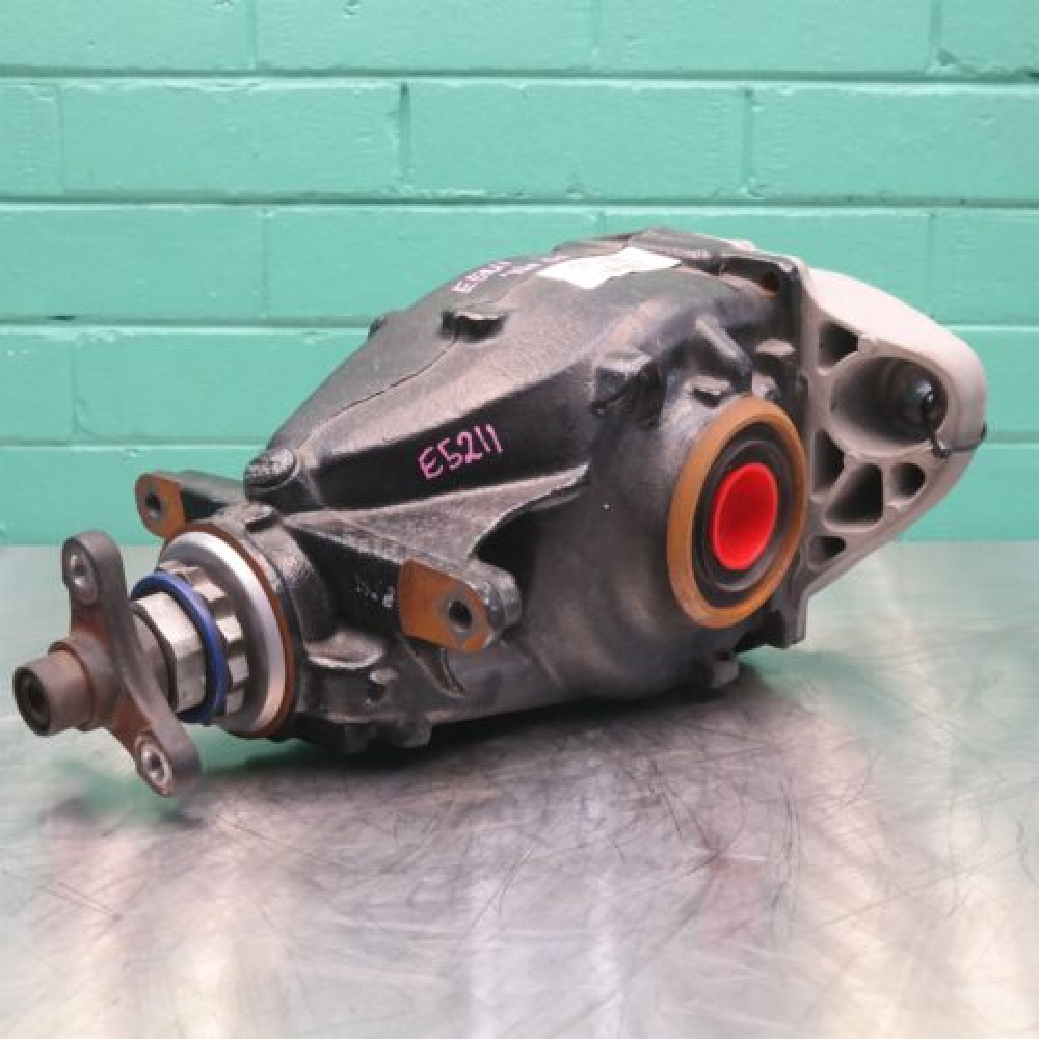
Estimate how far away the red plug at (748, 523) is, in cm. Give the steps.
Opposite edges: (753, 461), (734, 573)
True size ~ 5.5 cm
Size in the image = sqrt((753 - 734)**2 + (573 - 461)**2) = 114 px
Focal length ~ 1440 px
Depth = focal length * true size / size in the image = 1440 * 5.5 / 114 = 69.5 cm
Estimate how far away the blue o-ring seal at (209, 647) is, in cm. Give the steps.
Opposite edges: (156, 569), (216, 718)
True size ~ 7.0 cm
Size in the image = sqrt((216 - 156)**2 + (718 - 569)**2) = 161 px
Depth = focal length * true size / size in the image = 1440 * 7.0 / 161 = 62.6 cm
